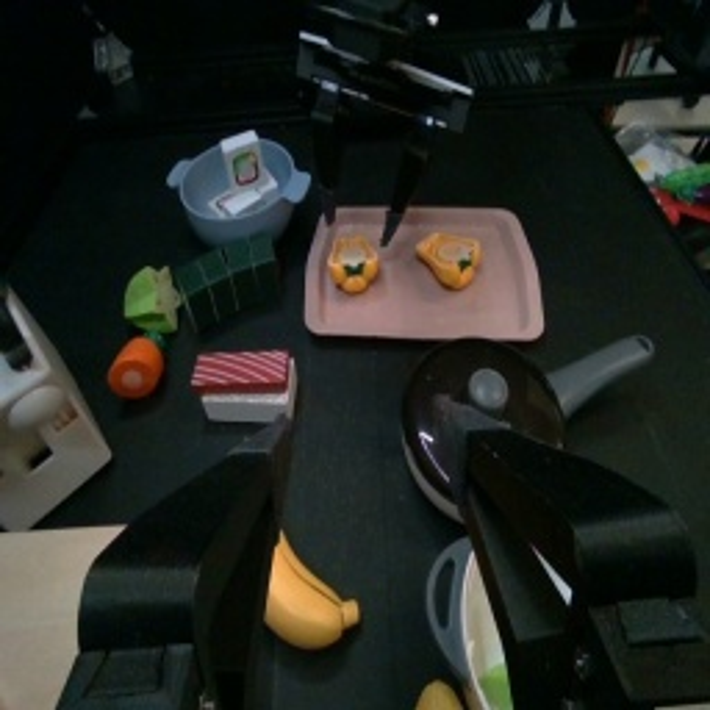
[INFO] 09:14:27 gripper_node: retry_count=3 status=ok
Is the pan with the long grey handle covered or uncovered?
Covered with a lid

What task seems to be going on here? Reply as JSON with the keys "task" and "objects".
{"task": "handling toy food on or near a tray with robotic grippers", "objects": ["pink tray", "yellow-orange toy pepper pieces"]}

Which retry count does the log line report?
3 retries

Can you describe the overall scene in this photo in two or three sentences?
Toy food and toy cookware are spread over a dark tabletop, including a pink tray, a bluish two-handled bowl and a pan with a grey handle. Black gripper fingers reach in from the bottom of the view, and another robotic gripper hangs over the tray from above.

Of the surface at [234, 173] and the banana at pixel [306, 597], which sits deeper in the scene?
the surface at [234, 173]

